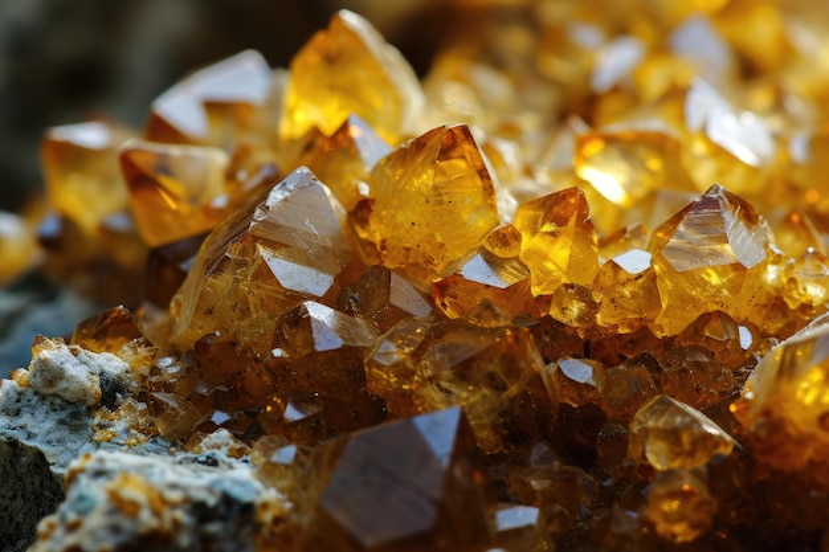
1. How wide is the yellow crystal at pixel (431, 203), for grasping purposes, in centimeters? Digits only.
1.4
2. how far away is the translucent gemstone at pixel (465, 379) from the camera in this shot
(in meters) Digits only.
0.129
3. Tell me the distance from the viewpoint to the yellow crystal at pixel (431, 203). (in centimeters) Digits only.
14.7
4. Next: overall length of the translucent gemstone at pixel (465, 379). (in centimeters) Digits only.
1.7
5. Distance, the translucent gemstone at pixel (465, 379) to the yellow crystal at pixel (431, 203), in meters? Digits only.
0.025
